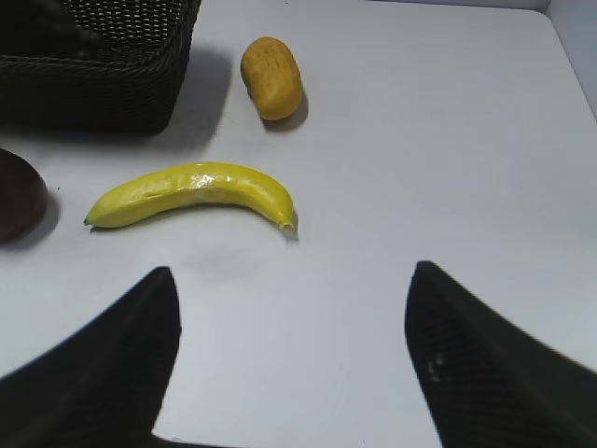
sideways alignment to the banana @ [191, 193] (centimeters) = left by 9.0
